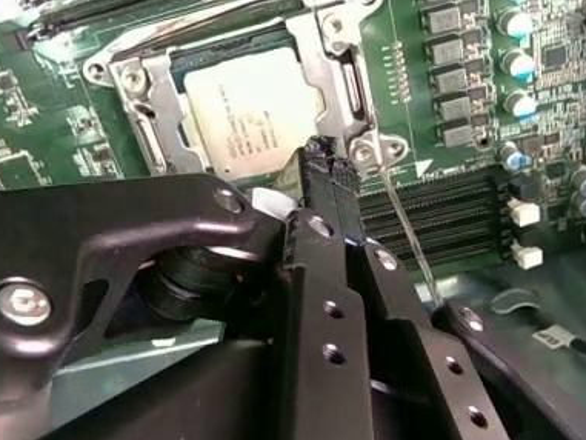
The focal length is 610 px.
Prompt: Camera-to-cpu cover at (339,45) range, in centimeters? Number only.
Response: 20.2

Prompt: Work out how far the surface at (294,397) is from the camera's viewpoint. (in centimeters) Number only.
Response: 7.3

Prompt: Checking: how far is the surface at (503,256) from my camera right now, in centimeters? Number only.
Response: 24.1

Prompt: the surface at (326,262) or the surface at (113,426) nearer to camera
Response: surface at (113,426)

Prompt: Depth to the surface at (462,291), please. (in centimeters) Number only.
Response: 25.4

Prompt: For this image, determine the depth of the surface at (40,50). (in centimeters) Number only.
Response: 20.2

Prompt: What's the depth to the surface at (89,77), in centimeters? Number only.
Response: 20.6

